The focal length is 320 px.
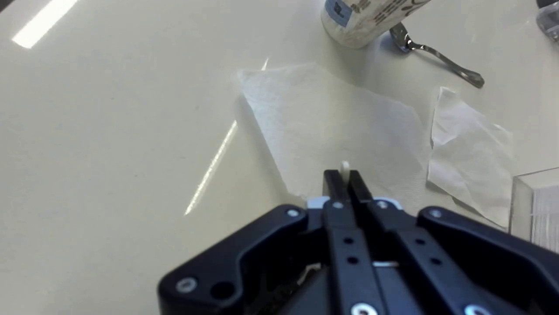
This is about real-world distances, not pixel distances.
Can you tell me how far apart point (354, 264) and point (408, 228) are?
2.9cm

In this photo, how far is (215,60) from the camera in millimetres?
252

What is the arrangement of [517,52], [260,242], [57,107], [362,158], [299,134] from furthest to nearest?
[517,52], [362,158], [299,134], [57,107], [260,242]

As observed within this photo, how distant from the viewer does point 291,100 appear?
0.27 meters

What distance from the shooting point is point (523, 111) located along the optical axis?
422 mm

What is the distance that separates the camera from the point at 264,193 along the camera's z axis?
0.24m

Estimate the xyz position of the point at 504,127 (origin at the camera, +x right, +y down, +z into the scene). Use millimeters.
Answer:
(272, -39, 394)

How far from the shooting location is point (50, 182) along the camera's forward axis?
0.610 ft

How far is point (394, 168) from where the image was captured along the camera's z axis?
0.30 metres

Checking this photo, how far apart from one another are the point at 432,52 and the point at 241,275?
357 mm

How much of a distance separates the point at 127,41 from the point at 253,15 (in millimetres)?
108

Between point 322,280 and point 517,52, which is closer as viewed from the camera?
point 322,280

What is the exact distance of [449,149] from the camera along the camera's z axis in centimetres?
33.6

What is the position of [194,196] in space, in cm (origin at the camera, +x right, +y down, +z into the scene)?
(-5.9, 2.6, 21.8)

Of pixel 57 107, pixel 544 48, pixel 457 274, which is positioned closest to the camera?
pixel 457 274

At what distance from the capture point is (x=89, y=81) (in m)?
0.21

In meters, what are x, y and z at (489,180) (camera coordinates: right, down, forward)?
(0.227, 0.023, 0.351)

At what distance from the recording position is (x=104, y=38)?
22.1cm

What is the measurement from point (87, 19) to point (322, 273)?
0.762ft

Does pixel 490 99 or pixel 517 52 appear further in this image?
pixel 517 52

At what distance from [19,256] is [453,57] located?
1.463ft

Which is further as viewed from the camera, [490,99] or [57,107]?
[490,99]

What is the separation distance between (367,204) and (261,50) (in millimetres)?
189
